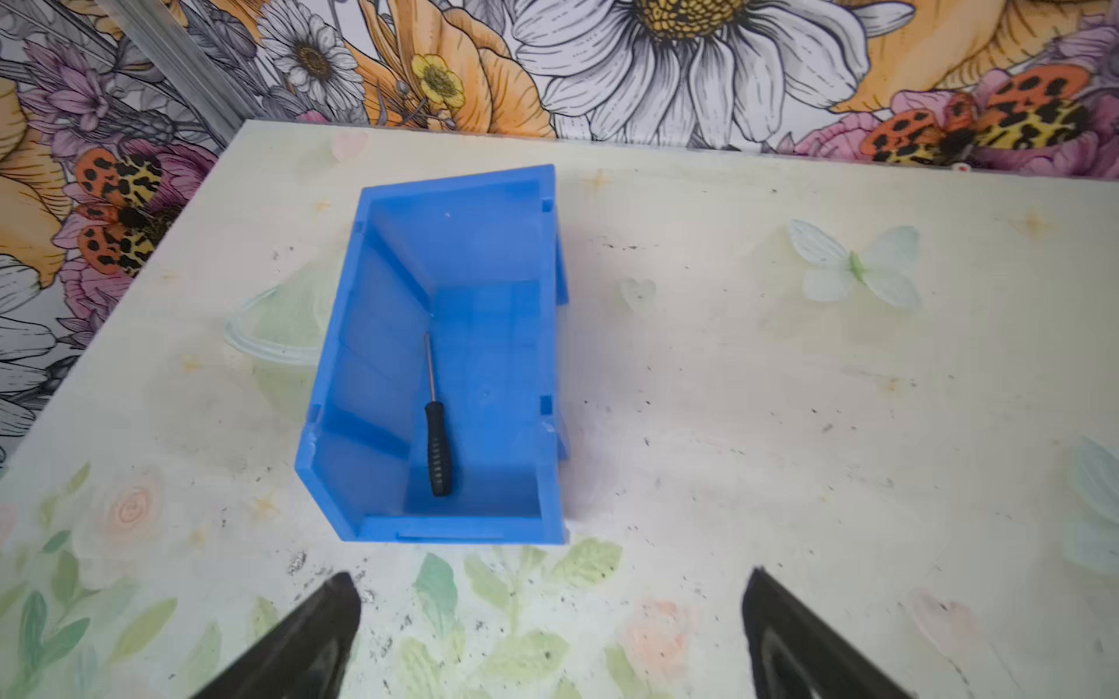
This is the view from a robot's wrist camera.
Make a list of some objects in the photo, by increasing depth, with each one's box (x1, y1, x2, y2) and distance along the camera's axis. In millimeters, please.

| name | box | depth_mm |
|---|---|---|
| black screwdriver | [425, 333, 453, 497] | 310 |
| blue plastic bin | [295, 166, 567, 544] | 359 |

